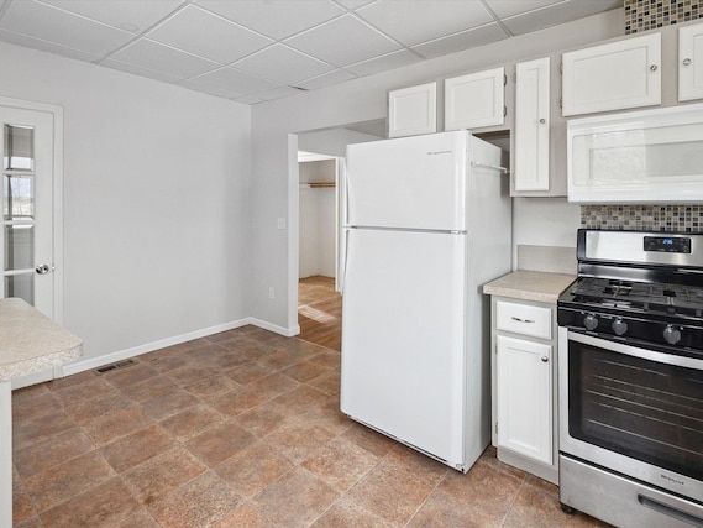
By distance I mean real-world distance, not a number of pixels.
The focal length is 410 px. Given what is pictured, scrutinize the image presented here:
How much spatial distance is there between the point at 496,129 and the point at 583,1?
762 millimetres

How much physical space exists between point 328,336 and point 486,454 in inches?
90.1

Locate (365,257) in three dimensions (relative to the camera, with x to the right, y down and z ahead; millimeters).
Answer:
(77, -35, 2353)

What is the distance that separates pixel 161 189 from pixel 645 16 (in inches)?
146

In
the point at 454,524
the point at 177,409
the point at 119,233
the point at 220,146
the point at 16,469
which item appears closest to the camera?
the point at 454,524

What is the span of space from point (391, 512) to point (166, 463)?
1.20 metres

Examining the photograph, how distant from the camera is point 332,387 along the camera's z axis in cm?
310

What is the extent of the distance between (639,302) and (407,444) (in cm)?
131

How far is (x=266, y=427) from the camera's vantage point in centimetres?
253

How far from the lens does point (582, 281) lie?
217 centimetres

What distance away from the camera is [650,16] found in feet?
6.79

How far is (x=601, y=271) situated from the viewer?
219 centimetres

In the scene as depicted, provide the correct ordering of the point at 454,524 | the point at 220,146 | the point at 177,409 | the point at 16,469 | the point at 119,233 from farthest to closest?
the point at 220,146 > the point at 119,233 > the point at 177,409 > the point at 16,469 > the point at 454,524

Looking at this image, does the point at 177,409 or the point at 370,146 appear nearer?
the point at 370,146

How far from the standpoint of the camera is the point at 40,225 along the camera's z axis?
307 centimetres

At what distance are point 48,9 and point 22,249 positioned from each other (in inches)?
65.6

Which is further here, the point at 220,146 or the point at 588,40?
the point at 220,146

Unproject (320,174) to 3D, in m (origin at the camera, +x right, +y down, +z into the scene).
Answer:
(-0.60, -1.73, 7.98)

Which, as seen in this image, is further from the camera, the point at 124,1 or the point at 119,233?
the point at 119,233

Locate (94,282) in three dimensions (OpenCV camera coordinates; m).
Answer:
(-2.14, 0.15, 3.40)

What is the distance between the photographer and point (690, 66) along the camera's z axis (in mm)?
1795

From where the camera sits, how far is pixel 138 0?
224 centimetres

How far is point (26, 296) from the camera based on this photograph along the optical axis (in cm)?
307
